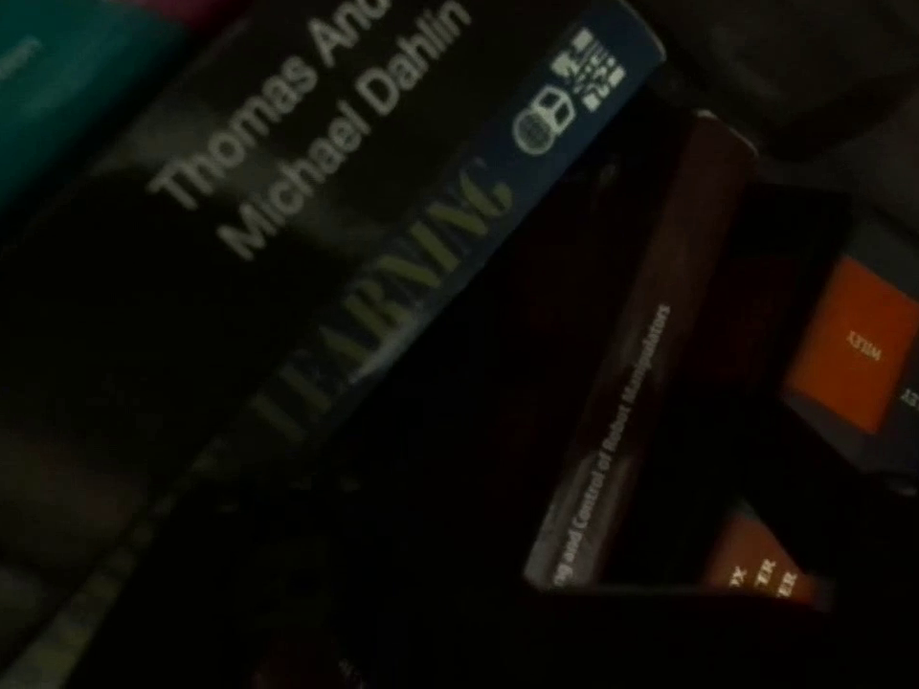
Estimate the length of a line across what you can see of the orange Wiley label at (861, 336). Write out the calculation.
Real size ~ 3.6 cm
Edges: (829, 408), (886, 282)
Size in pixels = sqrt((886 - 829)**2 + (408 - 282)**2) = 138 px
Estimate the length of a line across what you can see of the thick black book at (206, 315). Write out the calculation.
Real size ~ 5.2 cm
Edges: (79, 181), (322, 437)
Size in pixels = sqrt((322 - 79)**2 + (437 - 181)**2) = 353 px
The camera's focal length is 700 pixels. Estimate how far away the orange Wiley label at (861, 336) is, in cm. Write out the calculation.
Distance from the camera = focal length * real size / size in pixels = 700 * 3.6 / 138 = 18.3 cm
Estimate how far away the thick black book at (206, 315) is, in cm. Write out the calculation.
Distance from the camera = focal length * real size / size in pixels = 700 * 5.2 / 353 = 10.3 cm
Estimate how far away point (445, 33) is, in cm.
10.4
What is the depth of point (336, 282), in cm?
10.0
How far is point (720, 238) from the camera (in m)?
0.173
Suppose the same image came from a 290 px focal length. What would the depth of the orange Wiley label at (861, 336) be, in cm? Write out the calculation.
Distance from the camera = focal length * real size / size in pixels = 290 * 3.6 / 138 = 7.6 cm
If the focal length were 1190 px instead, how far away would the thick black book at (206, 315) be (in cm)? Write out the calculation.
Distance from the camera = focal length * real size / size in pixels = 1190 * 5.2 / 353 = 17.5 cm
